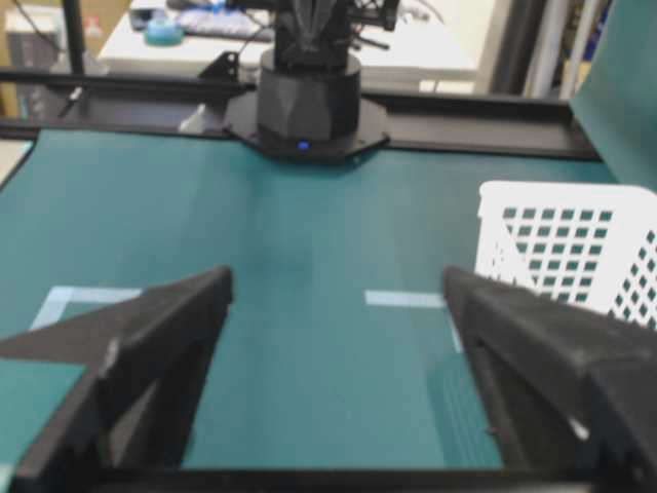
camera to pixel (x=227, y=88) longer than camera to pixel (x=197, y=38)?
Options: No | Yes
No
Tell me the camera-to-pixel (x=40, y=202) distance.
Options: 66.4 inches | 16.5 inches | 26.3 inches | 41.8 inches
26.3 inches
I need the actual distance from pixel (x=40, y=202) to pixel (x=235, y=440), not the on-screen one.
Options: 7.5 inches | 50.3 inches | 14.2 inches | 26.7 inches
14.2 inches
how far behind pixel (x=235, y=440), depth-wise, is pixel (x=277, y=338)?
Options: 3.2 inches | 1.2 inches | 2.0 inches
3.2 inches
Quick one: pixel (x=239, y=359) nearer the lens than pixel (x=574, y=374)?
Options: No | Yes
No
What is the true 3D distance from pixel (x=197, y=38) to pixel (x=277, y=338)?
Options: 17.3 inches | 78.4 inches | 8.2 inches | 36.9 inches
36.9 inches
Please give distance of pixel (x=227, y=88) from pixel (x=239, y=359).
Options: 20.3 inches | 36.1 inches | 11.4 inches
20.3 inches
